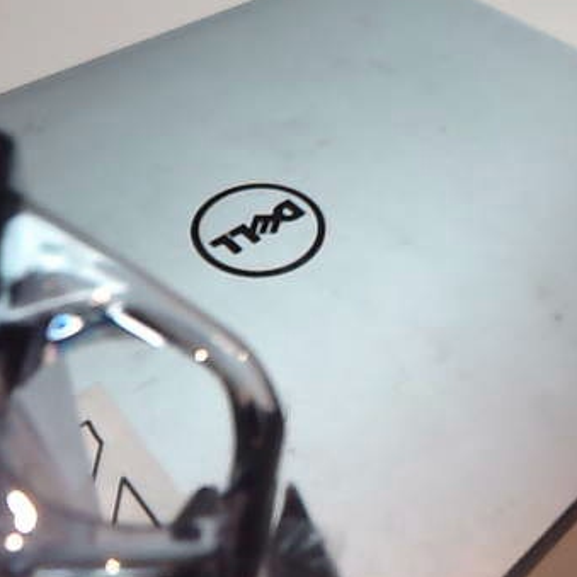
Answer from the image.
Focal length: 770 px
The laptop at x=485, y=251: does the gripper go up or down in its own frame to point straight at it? down
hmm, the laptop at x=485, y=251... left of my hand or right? right
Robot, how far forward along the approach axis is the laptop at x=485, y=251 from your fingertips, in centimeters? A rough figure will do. about 13 cm
